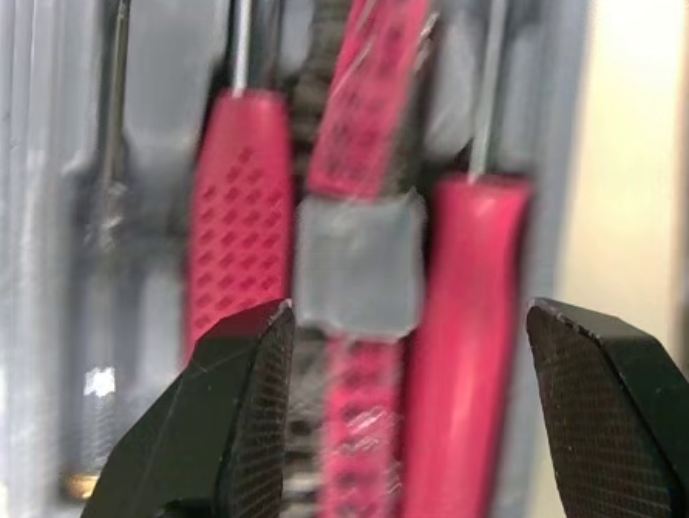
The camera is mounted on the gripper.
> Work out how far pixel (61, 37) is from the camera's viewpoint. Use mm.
It's 133mm away.
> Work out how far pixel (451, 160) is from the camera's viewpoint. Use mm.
146mm or so.
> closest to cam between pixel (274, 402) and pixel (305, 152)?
Should be pixel (274, 402).
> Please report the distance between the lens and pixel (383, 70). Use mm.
139mm or so.
